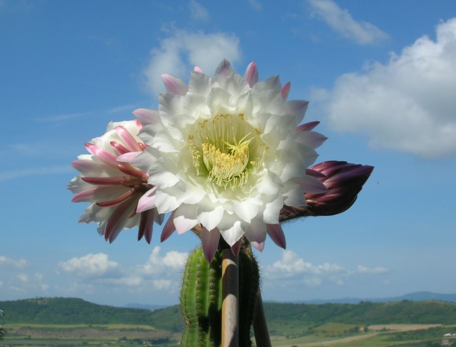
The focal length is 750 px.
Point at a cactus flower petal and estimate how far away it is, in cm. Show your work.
Position in the image: (210, 242)
Opposite edges: (209, 262), (210, 230)
Size in the image = sqrt((210 - 209)**2 + (262 - 230)**2) = 32 px
Real size ~ 2.5 cm
Depth = focal length * real size / size in the image = 750 * 2.5 / 32 = 58.6 cm
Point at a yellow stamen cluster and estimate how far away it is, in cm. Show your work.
Position in the image: (225, 150)
Opposite edges: (212, 118), (238, 186)
Size in the image = sqrt((238 - 212)**2 + (186 - 118)**2) = 73 px
Real size ~ 6.2 cm
Depth = focal length * real size / size in the image = 750 * 6.2 / 73 = 63.7 cm
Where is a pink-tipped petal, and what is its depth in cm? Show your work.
Position in the image: (108, 180)
Opposite edges: (82, 180), (134, 180)
Size in the image = 134 - 82 = 52 px
Real size ~ 4.4 cm
Depth = focal length * real size / size in the image = 750 * 4.4 / 52 = 63.5 cm
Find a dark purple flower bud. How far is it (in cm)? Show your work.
Position in the image: (336, 186)
Opposite edges: (309, 213), (366, 165)
Size in the image = sqrt((366 - 309)**2 + (213 - 165)**2) = 75 px
Real size ~ 6.6 cm
Depth = focal length * real size / size in the image = 750 * 6.6 / 75 = 66.0 cm
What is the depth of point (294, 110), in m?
0.59
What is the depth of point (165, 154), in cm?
59.6
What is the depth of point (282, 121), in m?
0.59
